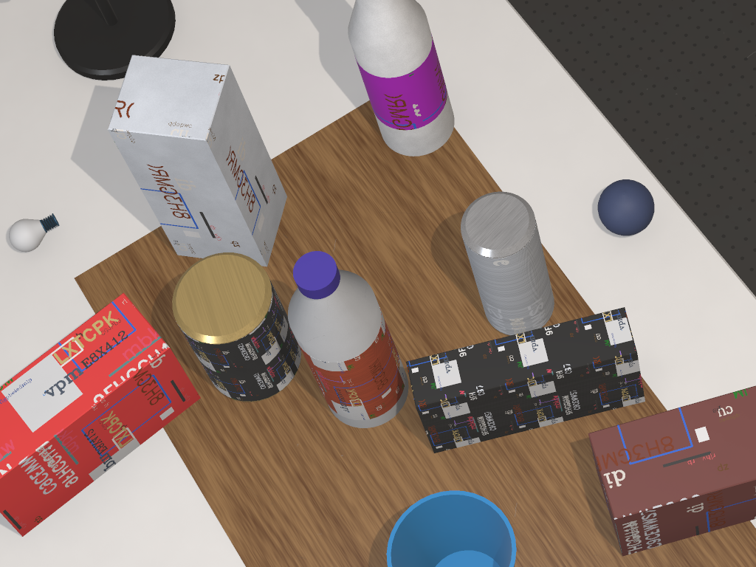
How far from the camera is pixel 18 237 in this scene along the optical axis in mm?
1669

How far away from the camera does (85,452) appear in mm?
1547

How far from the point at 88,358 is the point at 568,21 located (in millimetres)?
1107

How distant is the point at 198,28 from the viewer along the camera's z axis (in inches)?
69.38

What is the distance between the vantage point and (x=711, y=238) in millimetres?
2314

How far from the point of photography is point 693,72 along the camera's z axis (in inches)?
95.12

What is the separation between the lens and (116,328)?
1.54 m

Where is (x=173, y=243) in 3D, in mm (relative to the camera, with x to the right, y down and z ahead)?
(-160, -32, 1643)

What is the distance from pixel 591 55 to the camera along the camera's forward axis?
2.45 metres

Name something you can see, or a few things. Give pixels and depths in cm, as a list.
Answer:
- can [508, 262]: 146.9 cm

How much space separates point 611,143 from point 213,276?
1.119 ft

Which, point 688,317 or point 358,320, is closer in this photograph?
point 358,320

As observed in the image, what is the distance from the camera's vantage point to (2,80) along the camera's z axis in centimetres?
177.4

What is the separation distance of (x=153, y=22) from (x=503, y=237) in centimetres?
44.3

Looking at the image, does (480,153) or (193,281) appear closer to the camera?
(193,281)

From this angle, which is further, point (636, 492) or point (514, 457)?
point (514, 457)

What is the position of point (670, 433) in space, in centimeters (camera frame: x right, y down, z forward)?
(20.1, 10.3, 143.9)

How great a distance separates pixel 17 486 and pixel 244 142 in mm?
301
